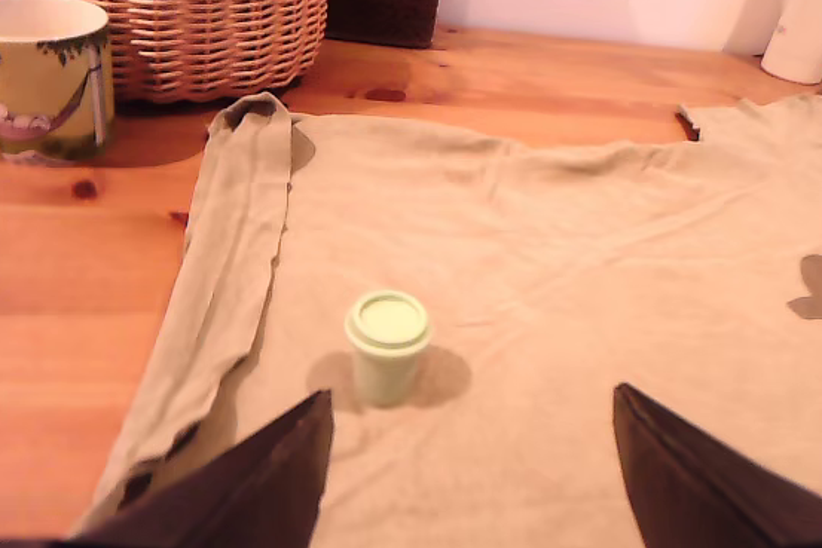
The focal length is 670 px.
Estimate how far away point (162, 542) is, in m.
0.076
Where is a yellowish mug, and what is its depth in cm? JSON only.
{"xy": [37, 54], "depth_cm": 36.0}
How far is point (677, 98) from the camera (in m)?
0.663
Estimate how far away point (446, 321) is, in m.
0.336
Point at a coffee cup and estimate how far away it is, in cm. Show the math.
Location: (387, 324)
Edge pixels: (387, 291), (387, 406)
Size in the image = 406 − 291 = 115 px
Actual size ≈ 4.9 cm
Depth = focal length × actual size ÷ size in the image = 670 × 4.9 ÷ 115 = 28.5 cm
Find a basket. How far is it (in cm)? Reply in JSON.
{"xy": [216, 17], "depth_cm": 44.8}
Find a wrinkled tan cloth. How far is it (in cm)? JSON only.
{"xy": [671, 269], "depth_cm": 40.6}
